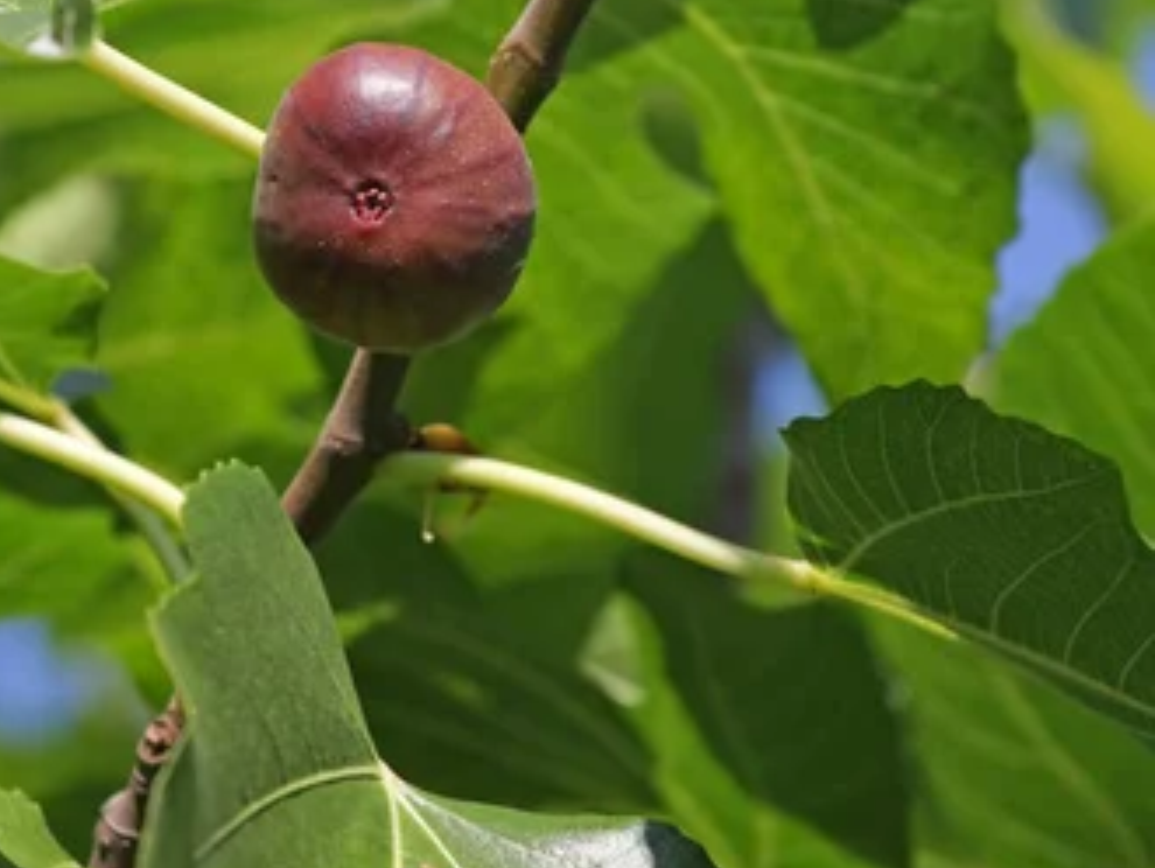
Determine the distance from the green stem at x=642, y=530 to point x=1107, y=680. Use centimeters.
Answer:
Approximately 8.2 centimeters
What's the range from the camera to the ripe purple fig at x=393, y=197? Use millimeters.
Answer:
Approximately 680 millimeters
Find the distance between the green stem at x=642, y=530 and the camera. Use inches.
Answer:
Approximately 28.4 inches
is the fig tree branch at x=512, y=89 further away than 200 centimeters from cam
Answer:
Nope
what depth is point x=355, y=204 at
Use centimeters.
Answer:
Approximately 68.2 centimeters
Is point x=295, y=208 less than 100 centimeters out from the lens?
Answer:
Yep
